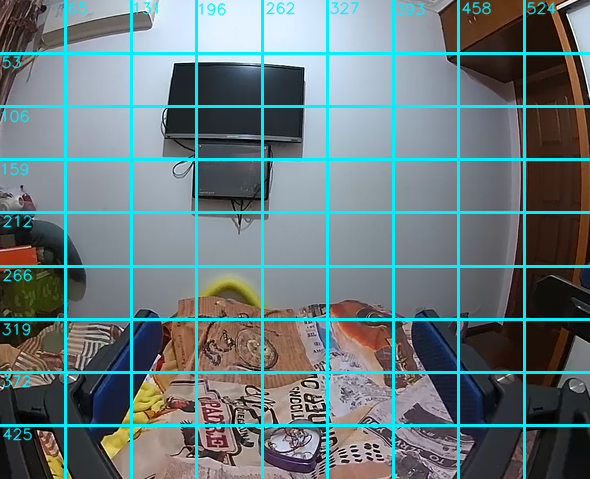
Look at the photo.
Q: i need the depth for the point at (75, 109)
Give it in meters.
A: 1.34
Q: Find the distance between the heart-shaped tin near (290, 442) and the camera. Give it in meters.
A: 0.40
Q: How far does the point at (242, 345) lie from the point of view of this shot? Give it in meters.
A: 0.78
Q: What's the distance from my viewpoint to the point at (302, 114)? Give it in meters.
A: 1.52
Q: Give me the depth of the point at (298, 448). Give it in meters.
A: 0.38
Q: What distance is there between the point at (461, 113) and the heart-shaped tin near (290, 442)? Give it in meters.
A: 2.16
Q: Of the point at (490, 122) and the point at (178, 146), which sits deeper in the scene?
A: point at (490, 122)
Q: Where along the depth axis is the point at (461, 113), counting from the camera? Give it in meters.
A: 1.75
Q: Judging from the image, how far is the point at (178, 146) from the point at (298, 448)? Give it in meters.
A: 1.53
